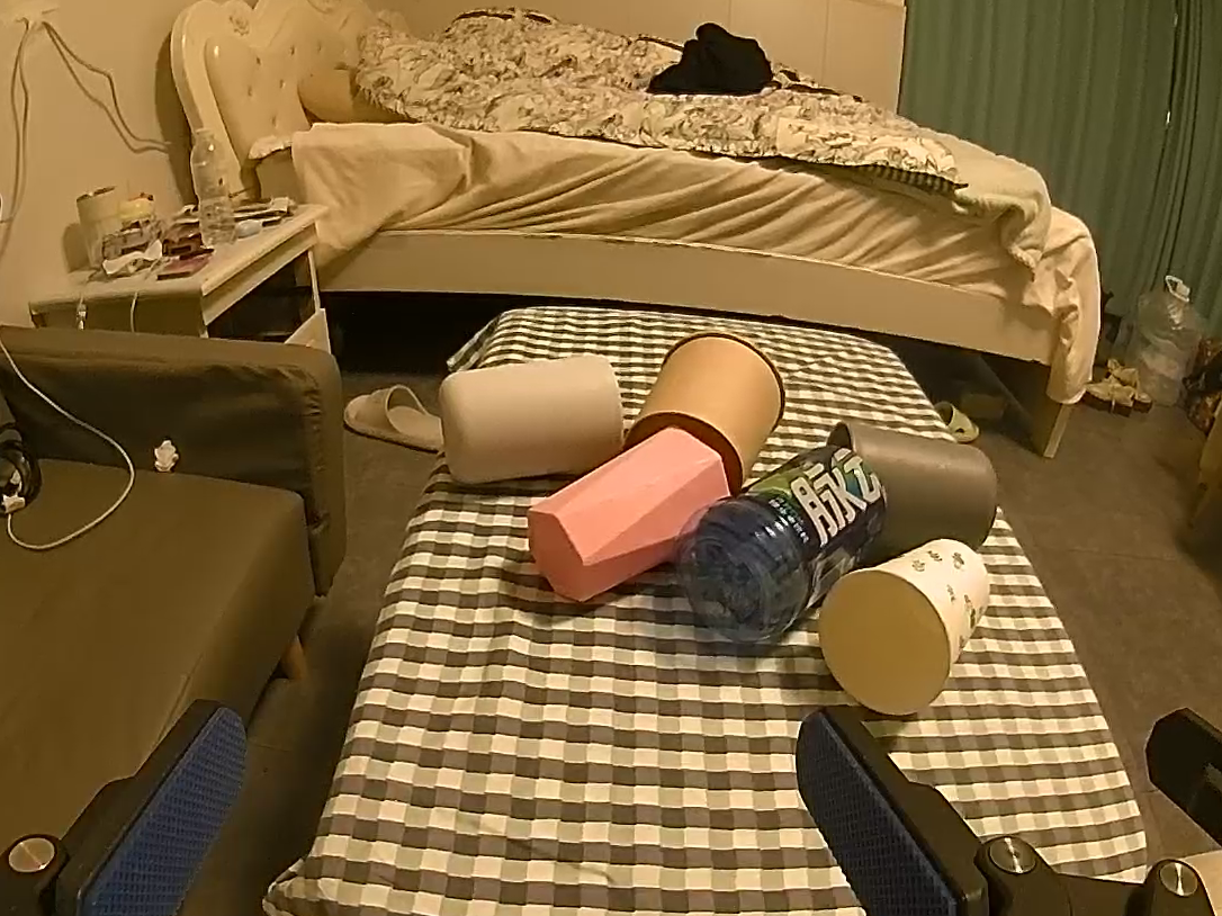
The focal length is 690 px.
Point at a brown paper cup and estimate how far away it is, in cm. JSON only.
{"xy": [716, 387], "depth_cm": 38.2}
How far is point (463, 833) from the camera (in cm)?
25.2
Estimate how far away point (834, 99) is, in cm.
156.6
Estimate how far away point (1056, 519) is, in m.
1.210
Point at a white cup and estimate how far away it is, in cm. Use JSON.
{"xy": [897, 620], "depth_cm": 27.0}
